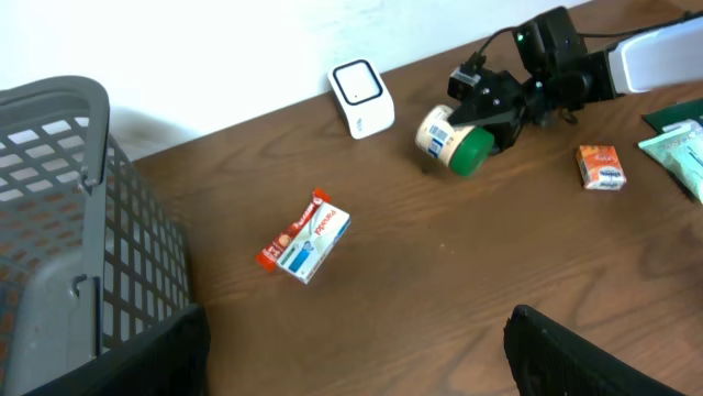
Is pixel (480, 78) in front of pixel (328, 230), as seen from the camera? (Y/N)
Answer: Y
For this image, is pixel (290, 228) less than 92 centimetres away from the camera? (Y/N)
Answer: Y
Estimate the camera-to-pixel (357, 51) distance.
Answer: 69.9 centimetres
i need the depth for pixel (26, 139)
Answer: 39.7 centimetres
